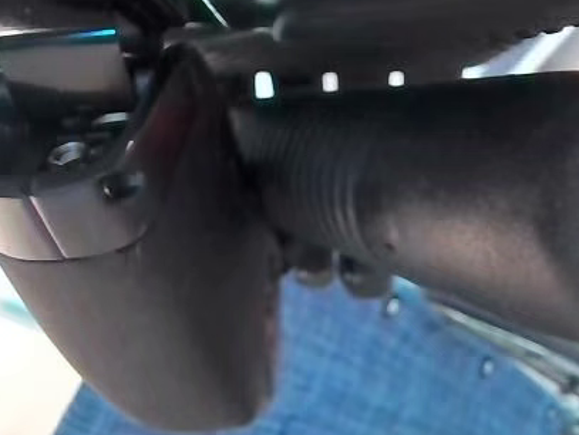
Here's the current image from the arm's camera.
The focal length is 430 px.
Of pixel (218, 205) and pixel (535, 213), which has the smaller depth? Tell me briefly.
Pixel (535, 213) is the nearer one.
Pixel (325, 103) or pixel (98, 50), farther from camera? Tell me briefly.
Pixel (325, 103).
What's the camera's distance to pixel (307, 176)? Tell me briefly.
Pixel (307, 176) sits about 7.7 cm away.
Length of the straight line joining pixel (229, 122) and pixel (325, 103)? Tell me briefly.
The distance is about 1.8 cm.
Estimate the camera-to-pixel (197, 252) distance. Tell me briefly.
Estimated at 7.0 cm.
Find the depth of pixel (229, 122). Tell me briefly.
Estimated at 7.7 cm.
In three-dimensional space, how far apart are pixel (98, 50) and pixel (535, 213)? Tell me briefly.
6.0 cm
